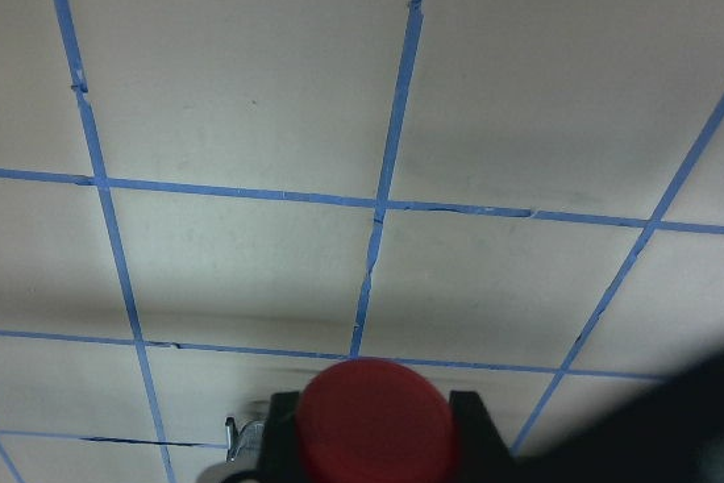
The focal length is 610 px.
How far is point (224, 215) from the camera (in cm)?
54.0
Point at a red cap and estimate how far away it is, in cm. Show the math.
Location: (377, 432)
Edges: (301, 449), (456, 428)
Apparent size = sqrt((456 - 301)^2 + (449 - 428)^2) = 156 px
Real size ≈ 3.3 cm
Depth = focal length * real size / apparent size = 610 * 3.3 / 156 = 12.9 cm
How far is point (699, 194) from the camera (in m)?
0.506
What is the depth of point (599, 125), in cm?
46.3
